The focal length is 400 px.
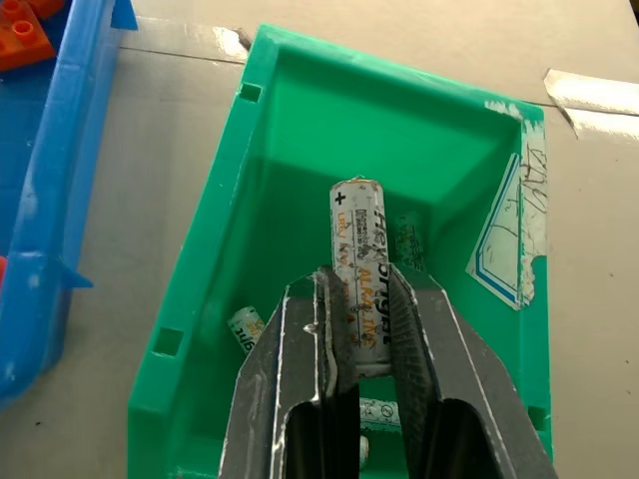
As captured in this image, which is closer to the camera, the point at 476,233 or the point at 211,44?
the point at 476,233

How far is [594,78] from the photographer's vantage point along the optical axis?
30.5 cm

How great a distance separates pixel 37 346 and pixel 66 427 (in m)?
0.062

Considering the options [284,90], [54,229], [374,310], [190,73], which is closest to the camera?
[374,310]

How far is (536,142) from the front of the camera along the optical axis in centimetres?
15.5

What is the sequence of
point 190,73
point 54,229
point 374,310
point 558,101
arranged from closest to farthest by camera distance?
point 374,310 < point 54,229 < point 190,73 < point 558,101

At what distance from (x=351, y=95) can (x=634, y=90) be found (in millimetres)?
288

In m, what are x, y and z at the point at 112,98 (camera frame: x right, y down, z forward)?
(-0.112, -0.078, 0.216)

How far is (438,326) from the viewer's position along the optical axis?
0.067 metres

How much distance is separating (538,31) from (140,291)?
34.8cm

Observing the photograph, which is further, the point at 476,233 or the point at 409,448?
the point at 476,233

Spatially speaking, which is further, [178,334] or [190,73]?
[190,73]

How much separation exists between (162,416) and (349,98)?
5.15 inches

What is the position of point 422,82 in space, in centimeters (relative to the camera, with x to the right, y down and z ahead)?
(4.2, -6.1, 15.3)

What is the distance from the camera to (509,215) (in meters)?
0.147

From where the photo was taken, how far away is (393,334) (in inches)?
3.30

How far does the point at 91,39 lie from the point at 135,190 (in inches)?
2.79

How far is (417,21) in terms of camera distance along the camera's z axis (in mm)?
286

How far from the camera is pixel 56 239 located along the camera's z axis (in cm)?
12.0

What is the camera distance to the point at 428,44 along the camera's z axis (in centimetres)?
28.0

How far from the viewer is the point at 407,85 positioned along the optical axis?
0.499ft

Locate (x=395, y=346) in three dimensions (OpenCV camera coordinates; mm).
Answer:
(17, 23, 82)

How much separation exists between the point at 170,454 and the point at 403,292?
0.263 ft
